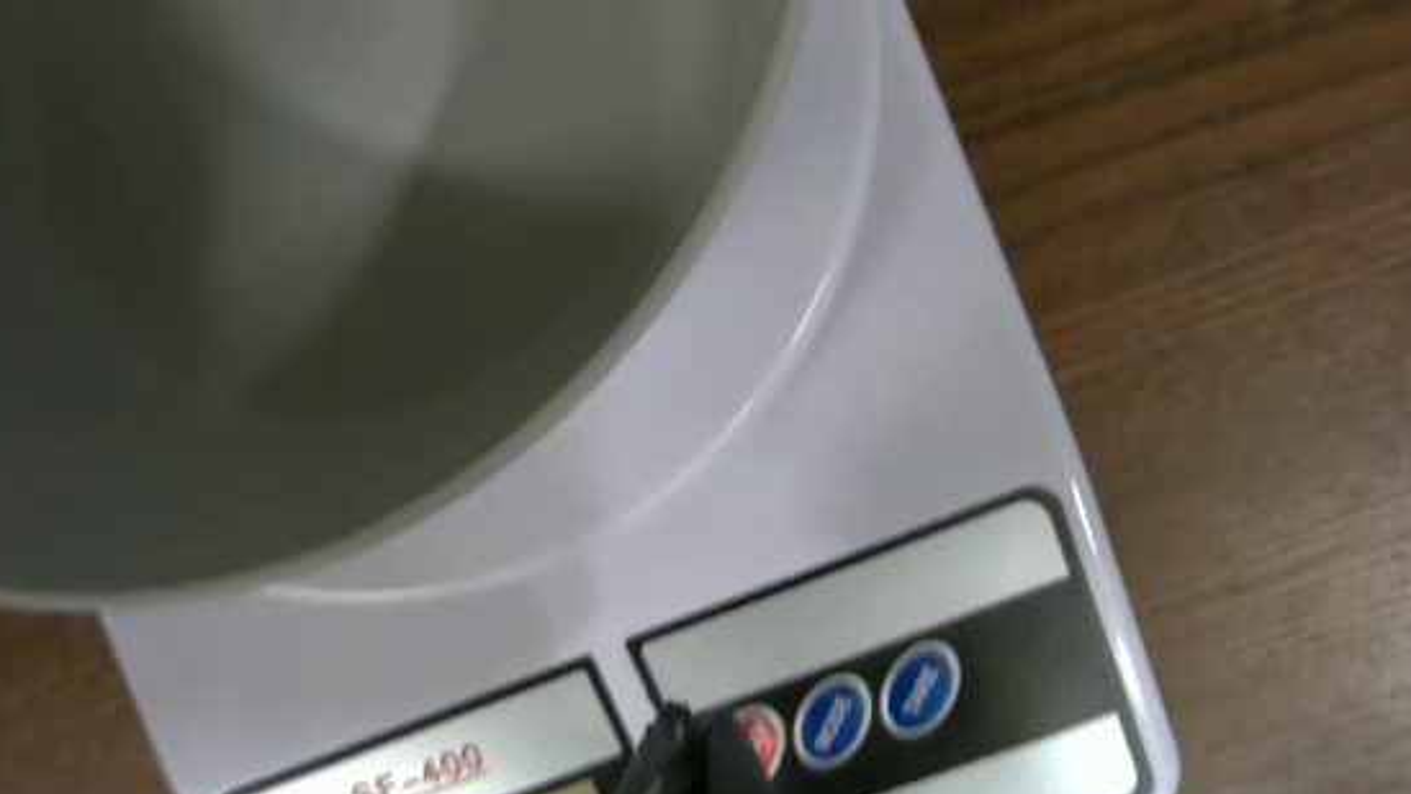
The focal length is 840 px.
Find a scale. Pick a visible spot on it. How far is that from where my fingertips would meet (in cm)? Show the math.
Where the fingertips would meet: at (705, 759), depth ≈ 9.5 cm
Scale: at (790, 540), depth ≈ 12.5 cm
Ahead = object depth − fingertip depth = 12.5 − 9.5 = 3.0 cm
Right of the fingertips ≈ 1.2 cm
Down from the fingertips ≈ -2.2 cm
Straight-line distance = √(ahead² + right² + down²) = √(3.0² + 1.2² + (-2.2)²) = 3.9 cm
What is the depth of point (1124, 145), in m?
0.141
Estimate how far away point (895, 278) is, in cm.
12.2
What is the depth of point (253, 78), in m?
0.109
